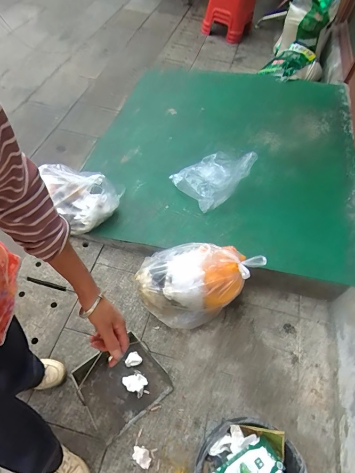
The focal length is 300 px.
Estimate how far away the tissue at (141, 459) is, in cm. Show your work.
Opposite edges: (143, 446), (143, 469)
Real size ≈ 7.3 cm
Size in pixels = 469 - 446 = 23 px
Depth = focal length * real size / size in pixels = 300 * 7.3 / 23 = 95.2 cm
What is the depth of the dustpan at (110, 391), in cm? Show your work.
Opposite edges: (93, 424), (164, 369)
Real size ≈ 31.1 cm
Size in pixels = sqrt((164 - 93)^2 + (424 - 369)^2) = 90 px
Depth = focal length * real size / size in pixels = 300 * 31.1 / 90 = 103.7 cm
